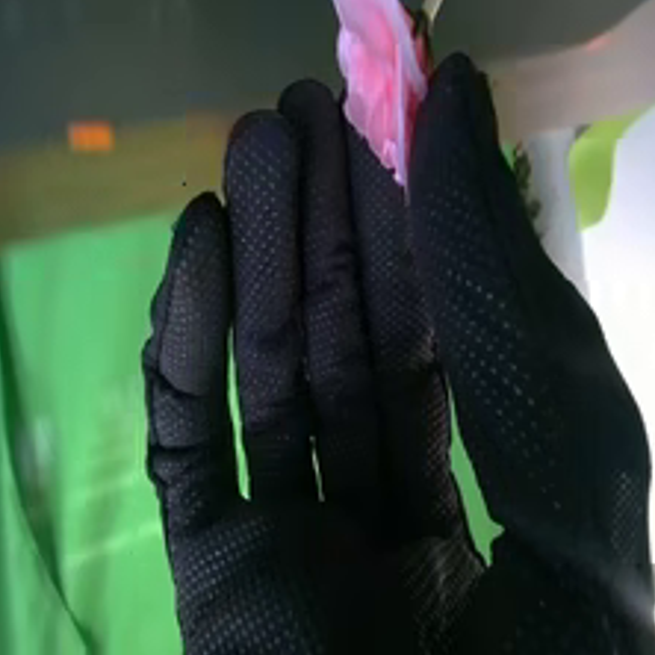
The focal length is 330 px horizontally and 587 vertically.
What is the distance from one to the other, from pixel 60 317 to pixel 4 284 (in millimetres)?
162

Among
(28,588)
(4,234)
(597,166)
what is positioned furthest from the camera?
(597,166)

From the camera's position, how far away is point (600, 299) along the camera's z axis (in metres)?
2.378

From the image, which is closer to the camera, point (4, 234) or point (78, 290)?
point (4, 234)

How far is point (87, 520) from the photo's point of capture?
105.5 cm

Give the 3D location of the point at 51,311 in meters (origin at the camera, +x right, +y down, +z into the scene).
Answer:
(-0.869, -0.029, 1.048)

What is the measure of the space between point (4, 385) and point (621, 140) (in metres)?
3.510

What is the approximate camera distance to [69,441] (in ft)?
3.434

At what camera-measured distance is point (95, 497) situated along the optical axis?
106.2 centimetres

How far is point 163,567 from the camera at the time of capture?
43.94 inches

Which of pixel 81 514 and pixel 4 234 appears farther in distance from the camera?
pixel 81 514

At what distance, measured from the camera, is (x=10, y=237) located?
0.241 metres

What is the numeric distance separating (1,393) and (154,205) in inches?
44.62

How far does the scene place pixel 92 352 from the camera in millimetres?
1055

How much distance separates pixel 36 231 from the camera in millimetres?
246

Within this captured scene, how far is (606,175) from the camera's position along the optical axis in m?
2.341

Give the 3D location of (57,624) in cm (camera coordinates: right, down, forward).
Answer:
(-83.6, 51.7, 103.5)

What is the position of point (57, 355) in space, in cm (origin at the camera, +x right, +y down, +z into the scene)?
(-85.0, 5.0, 104.8)

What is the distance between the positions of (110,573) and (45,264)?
591 mm

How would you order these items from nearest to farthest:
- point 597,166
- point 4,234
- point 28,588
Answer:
1. point 4,234
2. point 28,588
3. point 597,166

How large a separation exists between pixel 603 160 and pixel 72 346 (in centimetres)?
313.4

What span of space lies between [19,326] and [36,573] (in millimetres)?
431

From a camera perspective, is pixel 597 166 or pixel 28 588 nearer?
pixel 28 588
